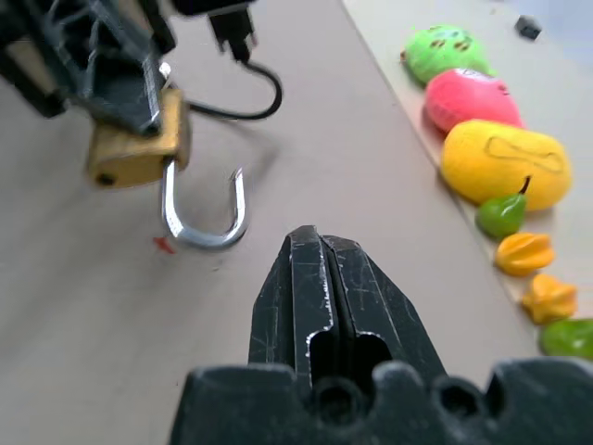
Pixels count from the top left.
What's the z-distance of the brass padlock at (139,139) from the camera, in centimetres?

Approximately 11.3 centimetres

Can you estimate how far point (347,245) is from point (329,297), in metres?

Approximately 0.018 metres

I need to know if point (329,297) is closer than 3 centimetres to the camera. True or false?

False

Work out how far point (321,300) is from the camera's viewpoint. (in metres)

Approximately 0.065 metres

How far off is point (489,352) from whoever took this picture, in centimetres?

Approximately 21.6 centimetres

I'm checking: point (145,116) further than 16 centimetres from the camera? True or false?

False

